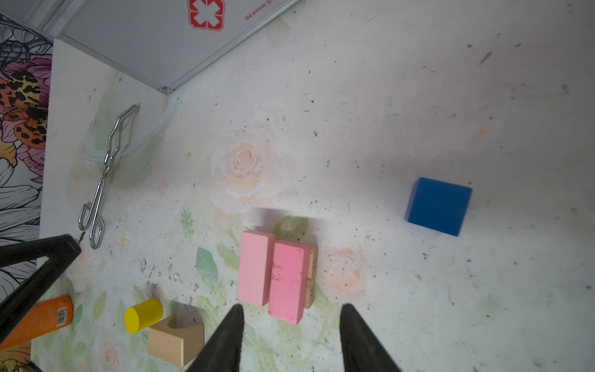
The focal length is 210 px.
A person stands across from the camera looking straight at it. To that person, is the yellow cylinder seen at (141,315) on the left or right side of the blue block seen at (438,200)?
Answer:
Right
Horizontally in the camera view, the space between the blue block seen at (438,200) and the pink brick seen at (257,242) lies on which side of the pink brick seen at (257,242), left or right?
Answer:
Right
Calling sorted(objects, key=lambda o: o.y) on pixel coordinates with y pointing down, which is first, the yellow cylinder seen at (141,315) or the blue block seen at (438,200)?
Answer:
The blue block
Is it true or false that the pink brick seen at (257,242) lies on the side of the yellow cylinder seen at (141,315) opposite the right?
Answer:
False
Suppose the lens is sharp at the distance of the yellow cylinder seen at (141,315). Is the blue block seen at (438,200) blurry from being in front of the focus or behind the focus?
Answer:
In front of the focus
